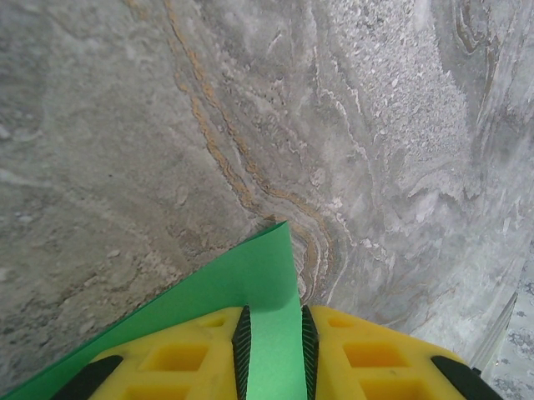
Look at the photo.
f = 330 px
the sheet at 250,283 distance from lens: 9.1 centimeters
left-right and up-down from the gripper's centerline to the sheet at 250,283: Left: 0.7 centimeters, up: 1.1 centimeters
